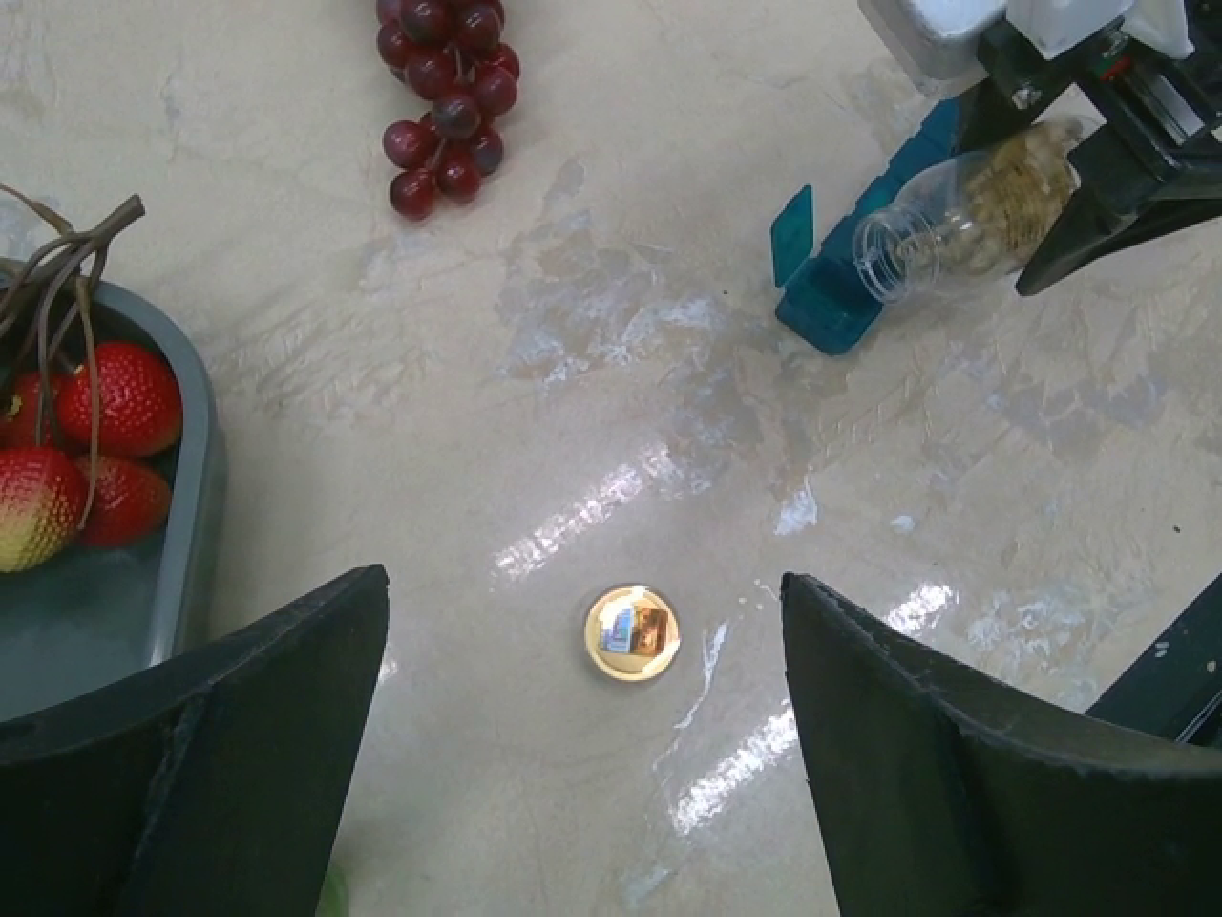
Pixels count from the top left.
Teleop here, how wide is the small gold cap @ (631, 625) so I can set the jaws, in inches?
1.4in
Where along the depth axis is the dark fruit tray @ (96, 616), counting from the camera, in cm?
28.4cm
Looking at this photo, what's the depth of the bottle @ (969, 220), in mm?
269mm
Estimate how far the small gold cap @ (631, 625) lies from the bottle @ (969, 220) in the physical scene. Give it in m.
0.197m
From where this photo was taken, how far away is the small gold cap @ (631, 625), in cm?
29.2cm
